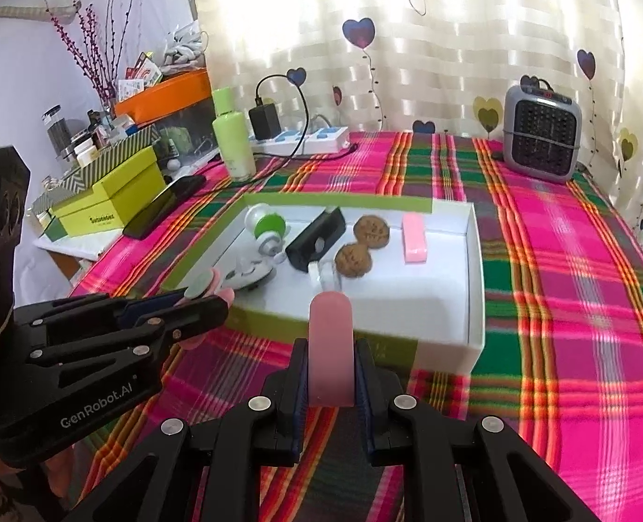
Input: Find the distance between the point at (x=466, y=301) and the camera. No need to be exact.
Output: 0.19 metres
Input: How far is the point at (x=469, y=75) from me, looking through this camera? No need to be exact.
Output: 0.41 metres
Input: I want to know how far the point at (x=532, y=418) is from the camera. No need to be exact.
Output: 0.12 metres
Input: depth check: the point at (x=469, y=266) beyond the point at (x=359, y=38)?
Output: no
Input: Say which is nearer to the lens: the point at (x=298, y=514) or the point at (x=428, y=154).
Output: the point at (x=298, y=514)
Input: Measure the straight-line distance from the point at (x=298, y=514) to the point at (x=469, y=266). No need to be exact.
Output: 0.21 metres
